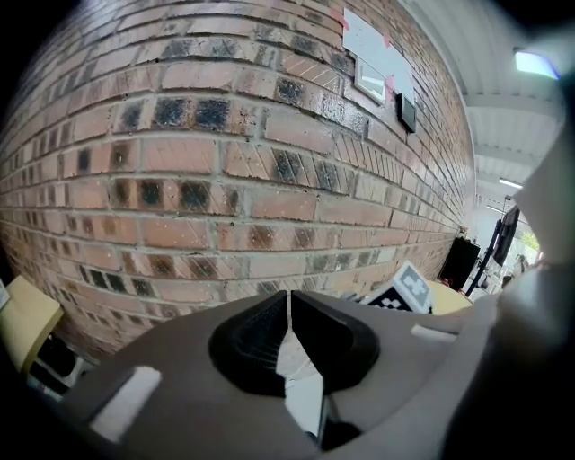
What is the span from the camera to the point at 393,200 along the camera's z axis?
316mm

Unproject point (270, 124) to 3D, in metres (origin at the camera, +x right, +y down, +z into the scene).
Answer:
(-0.026, -0.153, 0.169)

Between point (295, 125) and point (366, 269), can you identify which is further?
point (366, 269)

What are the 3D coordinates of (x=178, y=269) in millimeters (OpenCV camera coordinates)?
(-192, 73, 193)

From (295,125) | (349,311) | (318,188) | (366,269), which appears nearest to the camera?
(349,311)

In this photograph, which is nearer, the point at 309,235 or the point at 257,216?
the point at 257,216

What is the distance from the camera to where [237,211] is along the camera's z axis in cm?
19.9

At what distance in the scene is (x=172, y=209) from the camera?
0.164 m

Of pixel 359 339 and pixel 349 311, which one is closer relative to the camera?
pixel 359 339

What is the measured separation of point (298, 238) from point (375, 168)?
23.2 cm

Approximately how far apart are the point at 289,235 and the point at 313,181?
0.339 ft

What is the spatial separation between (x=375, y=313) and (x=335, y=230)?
22.5cm

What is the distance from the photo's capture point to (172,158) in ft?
0.462

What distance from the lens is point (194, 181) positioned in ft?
0.535

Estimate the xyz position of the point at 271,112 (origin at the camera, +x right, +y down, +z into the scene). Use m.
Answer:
(-0.024, -0.170, 0.163)

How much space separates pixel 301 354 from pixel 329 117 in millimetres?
783

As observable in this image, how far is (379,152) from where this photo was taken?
24.8cm

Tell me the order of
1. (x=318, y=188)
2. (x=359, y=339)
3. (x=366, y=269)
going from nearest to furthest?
(x=359, y=339), (x=318, y=188), (x=366, y=269)

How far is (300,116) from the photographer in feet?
0.580

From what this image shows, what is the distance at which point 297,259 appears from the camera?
0.269 m

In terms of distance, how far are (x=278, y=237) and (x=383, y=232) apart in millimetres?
309

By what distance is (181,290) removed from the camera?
0.677 ft

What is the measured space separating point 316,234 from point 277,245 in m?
0.081
